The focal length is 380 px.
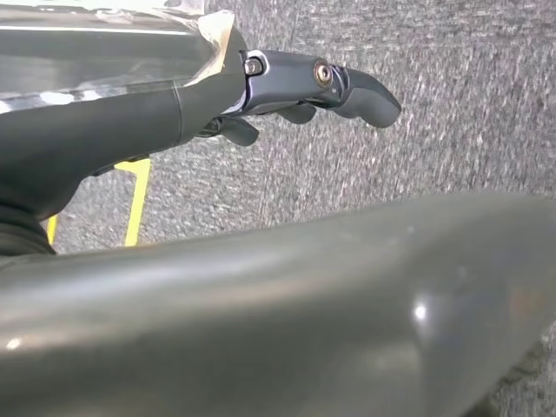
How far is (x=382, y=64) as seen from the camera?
0.58 metres

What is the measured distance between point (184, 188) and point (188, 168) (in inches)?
1.66

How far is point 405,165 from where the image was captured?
55.2 cm

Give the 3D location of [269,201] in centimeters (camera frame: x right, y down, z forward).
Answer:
(-1.4, -1.2, 67.5)

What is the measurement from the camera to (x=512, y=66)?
48.3cm

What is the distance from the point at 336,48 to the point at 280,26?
133mm

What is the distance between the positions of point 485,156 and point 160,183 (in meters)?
0.63

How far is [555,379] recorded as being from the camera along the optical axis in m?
0.43

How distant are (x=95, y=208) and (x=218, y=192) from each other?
40.7cm

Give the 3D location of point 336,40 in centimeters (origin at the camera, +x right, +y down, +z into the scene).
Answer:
(10.0, -28.6, 62.8)

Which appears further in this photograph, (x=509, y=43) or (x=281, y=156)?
(x=281, y=156)

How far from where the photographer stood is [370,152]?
0.58m

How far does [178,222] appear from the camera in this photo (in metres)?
0.79

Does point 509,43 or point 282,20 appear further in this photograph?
point 282,20

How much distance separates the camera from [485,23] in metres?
0.51

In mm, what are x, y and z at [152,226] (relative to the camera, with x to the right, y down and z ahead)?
(-270, 38, 830)

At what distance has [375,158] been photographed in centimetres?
57.7

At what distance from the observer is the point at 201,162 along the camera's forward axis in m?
0.77

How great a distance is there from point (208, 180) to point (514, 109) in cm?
53.9

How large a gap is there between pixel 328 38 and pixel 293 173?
0.786 ft
